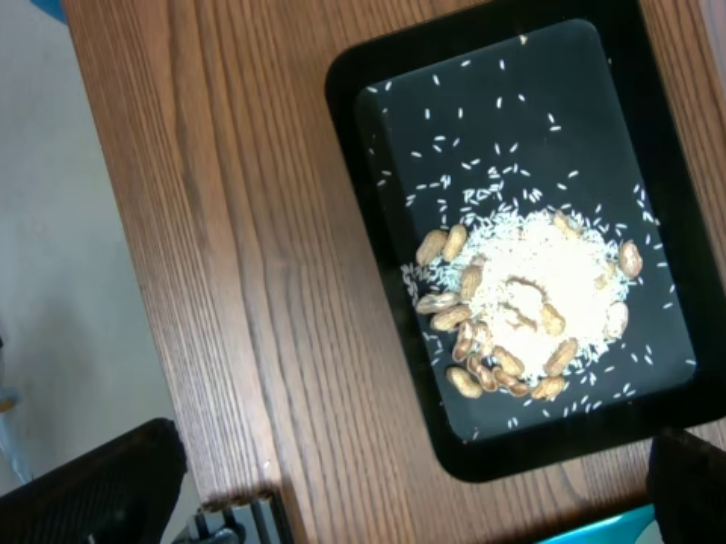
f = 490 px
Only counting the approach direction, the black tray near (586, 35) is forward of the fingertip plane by 28.0 cm.
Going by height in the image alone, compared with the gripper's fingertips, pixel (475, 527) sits lower.
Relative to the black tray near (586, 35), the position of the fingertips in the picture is lower.
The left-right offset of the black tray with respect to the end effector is 10.9 cm right.
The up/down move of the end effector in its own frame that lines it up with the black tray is 7.1 cm up.
